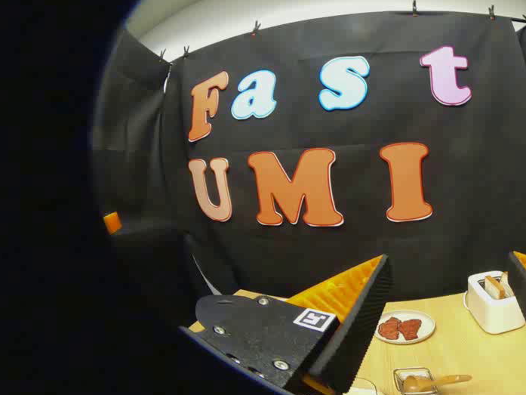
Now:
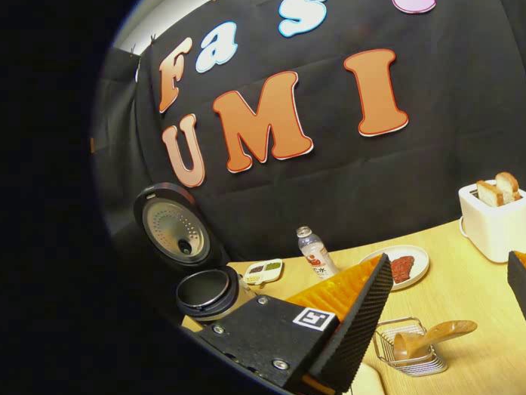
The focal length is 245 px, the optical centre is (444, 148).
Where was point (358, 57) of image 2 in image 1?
[393, 147]
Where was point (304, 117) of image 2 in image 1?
[337, 195]
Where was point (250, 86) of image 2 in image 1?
[287, 152]
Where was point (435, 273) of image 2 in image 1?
[438, 335]
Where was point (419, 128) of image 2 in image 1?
[441, 219]
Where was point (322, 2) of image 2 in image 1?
[363, 77]
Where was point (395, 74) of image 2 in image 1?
[426, 168]
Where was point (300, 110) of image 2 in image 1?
[334, 188]
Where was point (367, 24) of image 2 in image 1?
[405, 112]
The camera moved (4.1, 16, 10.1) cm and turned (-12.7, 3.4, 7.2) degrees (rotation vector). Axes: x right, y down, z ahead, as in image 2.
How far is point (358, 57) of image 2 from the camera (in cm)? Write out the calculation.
In image 1: (393, 147)
Lens distortion: too large to triangulate
Depth: about 67.9 cm
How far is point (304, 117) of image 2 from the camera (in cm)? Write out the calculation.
In image 1: (337, 195)
Lens distortion: too large to triangulate
Depth: about 66.0 cm
